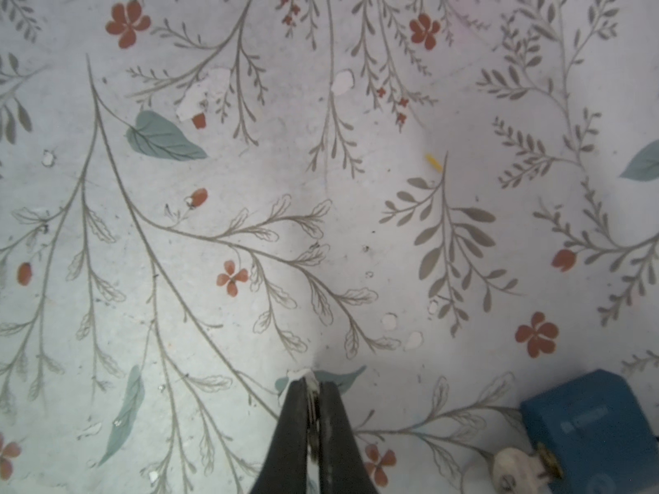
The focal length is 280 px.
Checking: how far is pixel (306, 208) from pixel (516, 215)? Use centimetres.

I'd say 8.8 cm.

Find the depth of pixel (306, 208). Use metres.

I'd say 0.112 m.

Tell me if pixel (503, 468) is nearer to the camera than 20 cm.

Yes

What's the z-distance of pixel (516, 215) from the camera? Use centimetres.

Roughly 12.0 cm from the viewpoint.

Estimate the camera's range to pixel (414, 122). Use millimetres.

Around 118 mm.

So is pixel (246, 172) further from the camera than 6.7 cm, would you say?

Yes

